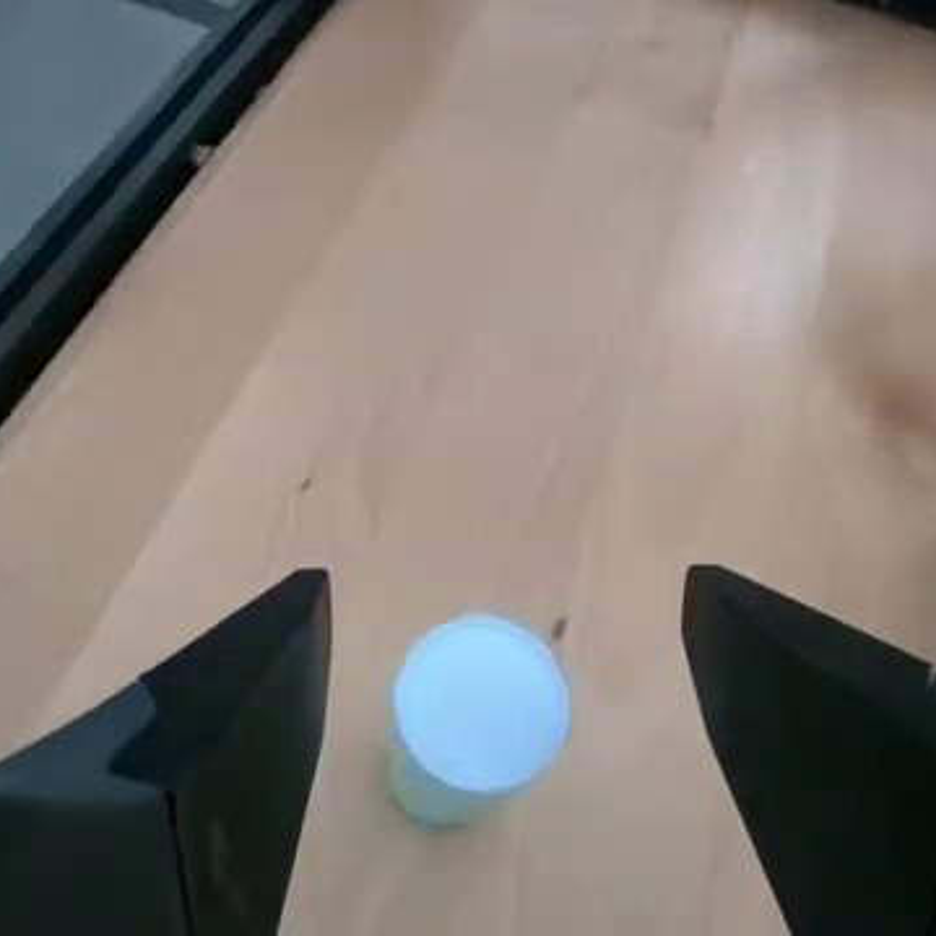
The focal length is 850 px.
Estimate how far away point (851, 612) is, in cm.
20.8
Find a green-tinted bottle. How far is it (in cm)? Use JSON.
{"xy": [479, 713], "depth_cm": 12.4}
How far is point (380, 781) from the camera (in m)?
0.177
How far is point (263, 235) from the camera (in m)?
0.248
